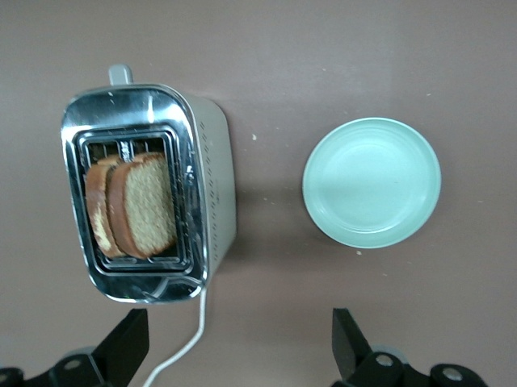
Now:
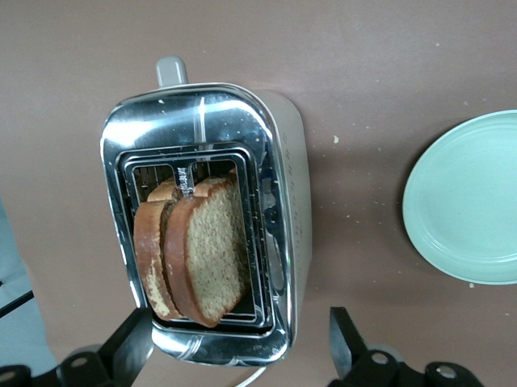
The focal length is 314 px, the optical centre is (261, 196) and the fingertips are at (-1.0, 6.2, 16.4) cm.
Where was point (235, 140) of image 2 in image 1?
[164, 123]
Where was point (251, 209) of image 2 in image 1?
[175, 173]
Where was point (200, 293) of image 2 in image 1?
[134, 229]
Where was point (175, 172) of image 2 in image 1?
[119, 145]
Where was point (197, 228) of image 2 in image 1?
[133, 182]
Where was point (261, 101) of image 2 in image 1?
[183, 97]
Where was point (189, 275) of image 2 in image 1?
[126, 213]
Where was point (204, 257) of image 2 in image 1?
[138, 204]
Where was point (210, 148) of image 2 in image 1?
[146, 129]
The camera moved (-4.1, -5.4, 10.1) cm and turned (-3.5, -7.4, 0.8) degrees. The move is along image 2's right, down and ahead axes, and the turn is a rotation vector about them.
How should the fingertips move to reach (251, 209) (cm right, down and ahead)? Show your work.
Same point in image 1: (175, 173)
Lens distortion: small
With the camera's turn undone = (175, 173) rotated by (3.5, 7.4, -0.8) degrees = (217, 155)
Disparity in y = 155 - 209 = -54 px
Pixels from centre = 155 - 196 = -41 px
Depth = (focal length × move down - pixels from centre × move ahead) / disparity = (314 × (-5.4) - (-41) × 10.1) / (-54) = (-1695.6 - (-414.1)) / (-54) = -1281.5 / (-54) = 23.7 cm
Right of the camera = (x - centre x) × depth / focal length = (251 - 261) × 23.7 / 314 = -0.8 cm
Down from the camera = (y - centre y) × depth / focal length = (209 - 196) × 23.7 / 314 = 1.0 cm
Offset = (right, down, depth) - fingertips = (-0.8, 1.0, 23.7) - (-1.0, 6.2, 16.4) = (0.2, -5.2, 7.3) cm
Between the fingers? no
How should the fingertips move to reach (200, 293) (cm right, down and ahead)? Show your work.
Same point in image 1: (134, 229)
Lens distortion: small
With the camera's turn undone = (134, 229) rotated by (3.5, 7.4, -0.8) degrees = (180, 210)
Disparity in y = 210 - 293 = -83 px
Pixels from centre = 210 - 196 = 14 px
Depth = (focal length × move down - pixels from centre × move ahead) / disparity = (314 × (-5.4) - 14 × 10.1) / (-83) = (-1695.6 - 141.4) / (-83) = -1837 / (-83) = 22.1 cm
Right of the camera = (x - centre x) × depth / focal length = (200 - 261) × 22.1 / 314 = -4.3 cm
Down from the camera = (y - centre y) × depth / focal length = (293 - 196) × 22.1 / 314 = 6.8 cm
Offset = (right, down, depth) - fingertips = (-4.3, 6.8, 22.1) - (-1.0, 6.2, 16.4) = (-3.3, 0.6, 5.7) cm
Between the fingers? no
